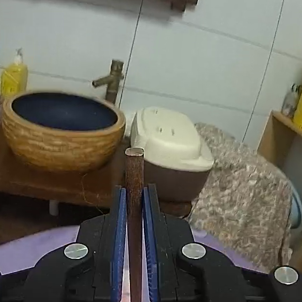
**Before I pick it up, is the woven washbasin at pixel (63, 132) wider than 20 cm? Reply YES or NO.**
YES

**The woven washbasin at pixel (63, 132) is how far from the camera (centimeters)? Digits only.**
74.4

